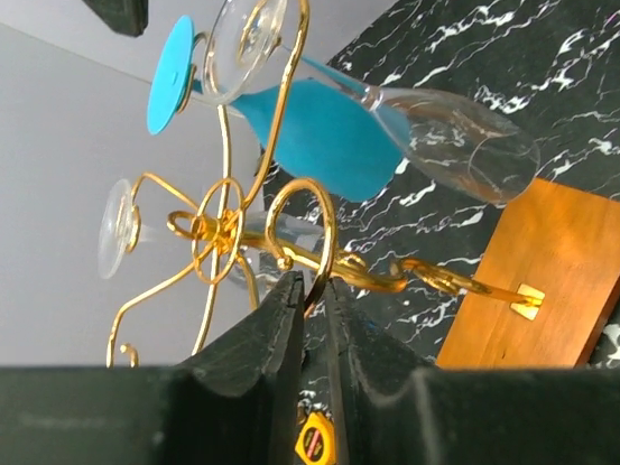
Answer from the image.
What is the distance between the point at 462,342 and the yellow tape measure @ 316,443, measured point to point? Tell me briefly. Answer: Around 0.243 metres, point to point.
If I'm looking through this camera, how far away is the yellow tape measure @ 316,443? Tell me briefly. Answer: Estimated at 0.598 metres.
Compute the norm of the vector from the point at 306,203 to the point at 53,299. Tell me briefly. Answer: About 0.359 metres apart.
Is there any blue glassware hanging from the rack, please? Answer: Yes, a blue glass is hanging from the rack.
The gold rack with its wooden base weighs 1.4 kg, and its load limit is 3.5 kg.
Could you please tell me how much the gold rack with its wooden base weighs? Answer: 1.4 kg
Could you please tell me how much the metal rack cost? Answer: I can't tell from the photo.
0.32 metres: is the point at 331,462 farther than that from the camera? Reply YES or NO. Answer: YES
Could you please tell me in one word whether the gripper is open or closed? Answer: Closed
